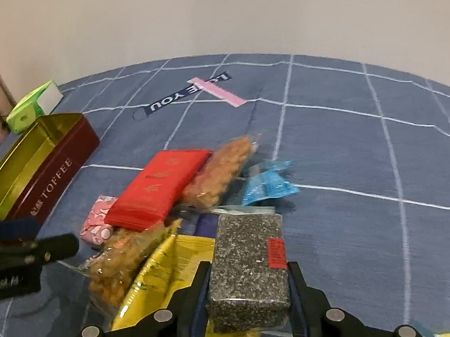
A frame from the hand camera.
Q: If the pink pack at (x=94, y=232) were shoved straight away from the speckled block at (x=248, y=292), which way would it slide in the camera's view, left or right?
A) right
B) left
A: B) left
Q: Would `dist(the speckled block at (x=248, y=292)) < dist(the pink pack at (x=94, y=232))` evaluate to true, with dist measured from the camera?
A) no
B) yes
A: B) yes
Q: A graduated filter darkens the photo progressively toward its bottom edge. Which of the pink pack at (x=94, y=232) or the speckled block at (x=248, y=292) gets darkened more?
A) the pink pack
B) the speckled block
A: B) the speckled block
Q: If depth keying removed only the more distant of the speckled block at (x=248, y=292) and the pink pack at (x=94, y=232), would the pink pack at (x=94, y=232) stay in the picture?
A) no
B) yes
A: A) no
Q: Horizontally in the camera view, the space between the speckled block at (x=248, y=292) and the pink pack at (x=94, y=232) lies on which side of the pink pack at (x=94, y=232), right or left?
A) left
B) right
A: B) right
